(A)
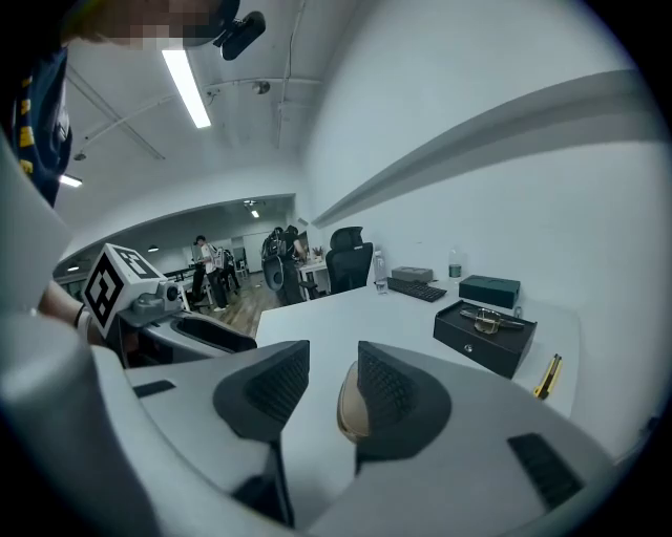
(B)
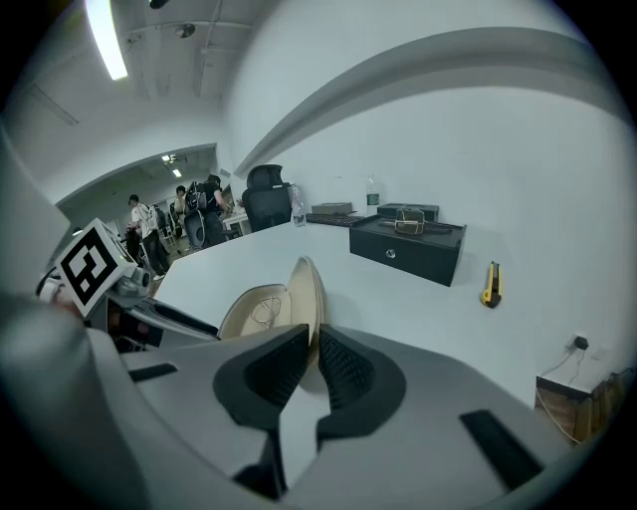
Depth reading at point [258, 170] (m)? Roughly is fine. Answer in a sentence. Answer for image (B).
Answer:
The camera is 1.0 metres from point [258, 170].
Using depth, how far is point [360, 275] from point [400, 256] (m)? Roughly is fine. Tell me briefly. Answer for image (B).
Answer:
Looks like 0.1 metres.
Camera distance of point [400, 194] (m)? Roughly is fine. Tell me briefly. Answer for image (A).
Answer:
1.0 metres from the camera.
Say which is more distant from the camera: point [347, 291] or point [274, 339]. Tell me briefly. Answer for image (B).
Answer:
Point [347, 291].
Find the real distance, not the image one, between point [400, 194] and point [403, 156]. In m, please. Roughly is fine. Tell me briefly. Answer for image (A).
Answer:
Best guess: 0.3 metres.
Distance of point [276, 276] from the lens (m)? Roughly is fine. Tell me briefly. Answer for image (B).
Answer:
Close to 0.3 metres.
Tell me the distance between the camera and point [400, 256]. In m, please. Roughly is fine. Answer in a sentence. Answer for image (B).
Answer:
It's 0.3 metres away.
